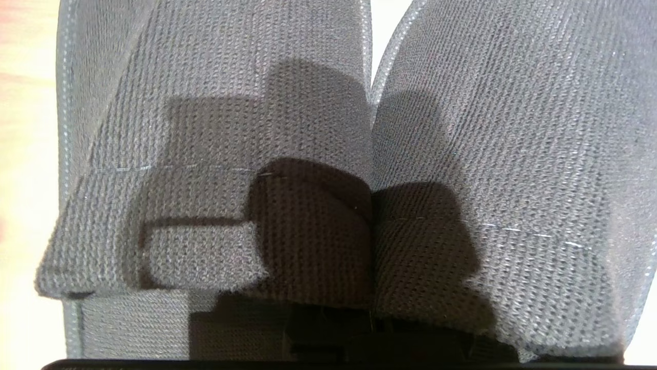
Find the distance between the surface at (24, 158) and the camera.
36.3 cm.
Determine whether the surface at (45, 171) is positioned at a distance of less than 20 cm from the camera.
No.
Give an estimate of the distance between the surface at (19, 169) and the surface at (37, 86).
9.4 cm.
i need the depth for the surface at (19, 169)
36.4 cm.
